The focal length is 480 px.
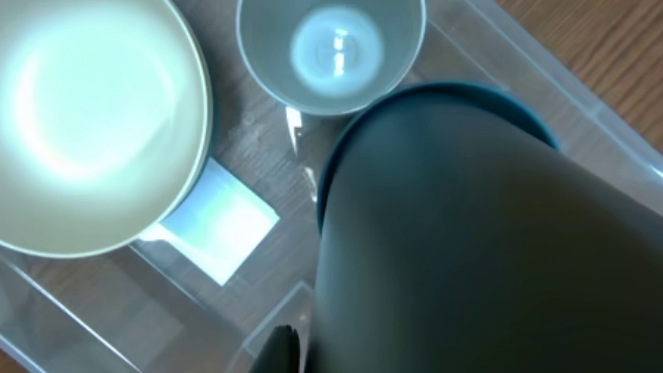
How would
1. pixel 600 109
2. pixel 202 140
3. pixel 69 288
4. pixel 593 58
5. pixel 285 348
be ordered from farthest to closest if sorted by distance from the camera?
pixel 69 288 > pixel 593 58 > pixel 202 140 > pixel 600 109 > pixel 285 348

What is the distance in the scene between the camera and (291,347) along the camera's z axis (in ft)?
0.273

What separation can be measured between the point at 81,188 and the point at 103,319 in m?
0.120

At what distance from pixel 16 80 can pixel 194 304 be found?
200 millimetres

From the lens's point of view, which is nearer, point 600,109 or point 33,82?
point 600,109

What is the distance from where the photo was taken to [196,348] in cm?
37.2

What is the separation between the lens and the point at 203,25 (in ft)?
1.082

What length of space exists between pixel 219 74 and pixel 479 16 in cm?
19.3

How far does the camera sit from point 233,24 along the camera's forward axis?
0.330 metres

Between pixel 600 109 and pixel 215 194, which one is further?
pixel 215 194

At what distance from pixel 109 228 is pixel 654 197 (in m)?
0.281

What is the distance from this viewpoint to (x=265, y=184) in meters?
0.347

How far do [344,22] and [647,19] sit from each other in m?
0.215

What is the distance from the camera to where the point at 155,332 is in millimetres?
370

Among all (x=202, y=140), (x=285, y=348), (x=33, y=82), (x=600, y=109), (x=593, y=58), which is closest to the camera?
(x=285, y=348)

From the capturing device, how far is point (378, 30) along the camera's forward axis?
26.5 centimetres

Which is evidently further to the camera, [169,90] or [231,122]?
[231,122]

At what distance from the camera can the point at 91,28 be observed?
0.973 ft

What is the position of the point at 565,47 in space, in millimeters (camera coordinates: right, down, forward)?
(160, -96, 332)

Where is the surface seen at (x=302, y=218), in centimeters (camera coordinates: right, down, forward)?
(-2.2, 2.3, 35.1)

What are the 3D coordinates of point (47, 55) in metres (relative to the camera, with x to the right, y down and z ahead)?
(-0.185, -0.086, 0.301)

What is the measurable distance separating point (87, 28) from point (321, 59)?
15.3 centimetres

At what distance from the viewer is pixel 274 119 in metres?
0.339
